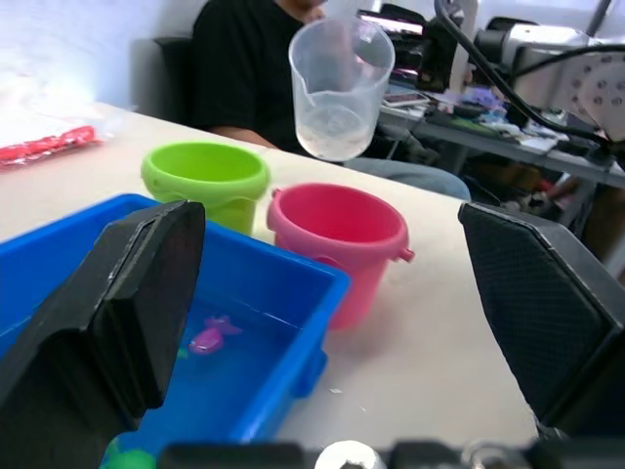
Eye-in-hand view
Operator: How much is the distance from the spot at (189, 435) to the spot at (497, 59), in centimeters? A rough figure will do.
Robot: 37
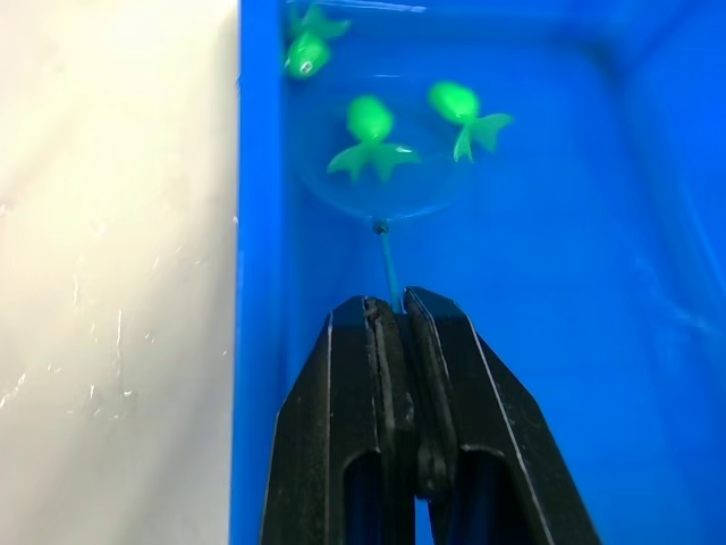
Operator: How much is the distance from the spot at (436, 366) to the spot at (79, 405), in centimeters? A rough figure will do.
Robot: 14
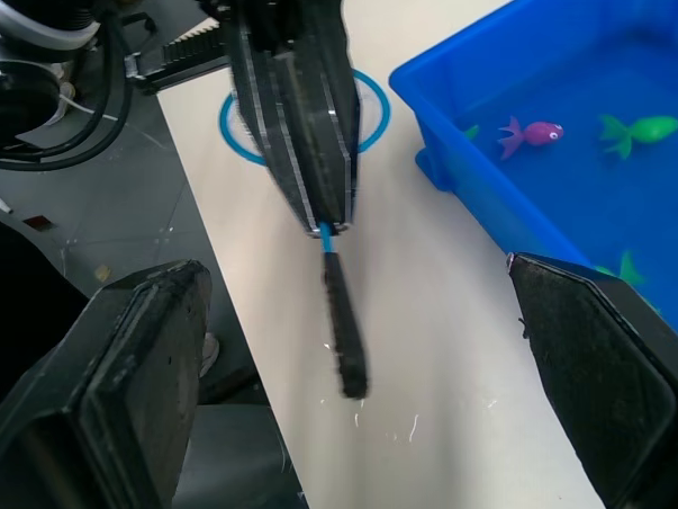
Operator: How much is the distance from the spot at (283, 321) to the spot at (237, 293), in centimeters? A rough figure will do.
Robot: 6
